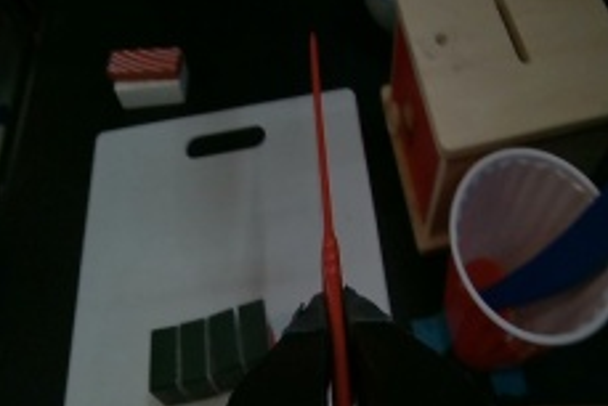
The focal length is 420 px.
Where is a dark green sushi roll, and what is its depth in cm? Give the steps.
Location: (219, 354)
Endpoints: (150, 373), (267, 339)
Size in the image = sqrt((267 - 150)**2 + (373 - 339)**2) = 122 px
Actual size ~ 9.3 cm
Distance = focal length * actual size / size in the image = 420 * 9.3 / 122 = 32.0 cm
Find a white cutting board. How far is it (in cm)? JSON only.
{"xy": [163, 248], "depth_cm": 40.7}
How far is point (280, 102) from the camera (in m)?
0.47
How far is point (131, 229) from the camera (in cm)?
41.9
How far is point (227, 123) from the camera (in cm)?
46.7
